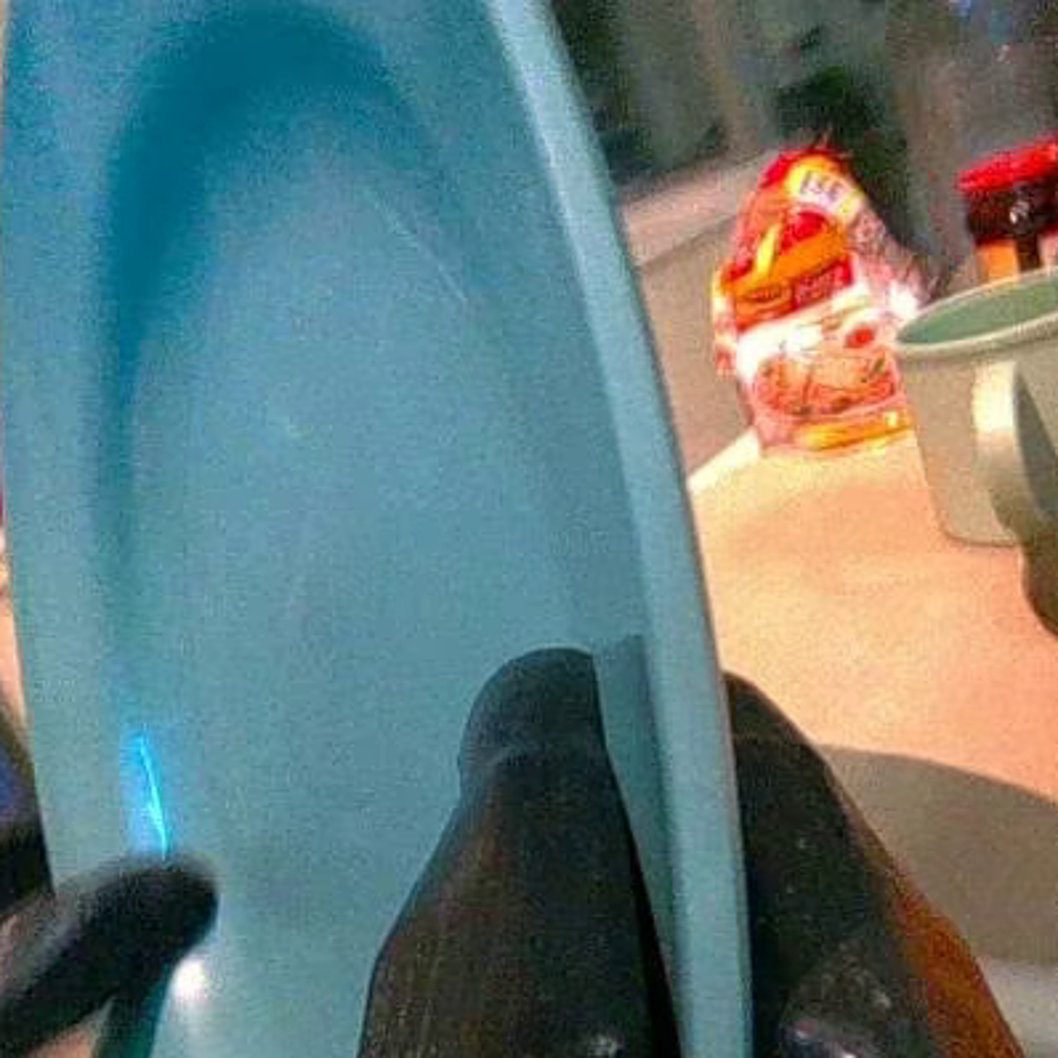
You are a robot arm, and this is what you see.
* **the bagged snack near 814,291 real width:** 10.6 centimeters
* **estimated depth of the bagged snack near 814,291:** 53.8 centimeters
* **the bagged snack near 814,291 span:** 15.6 centimeters
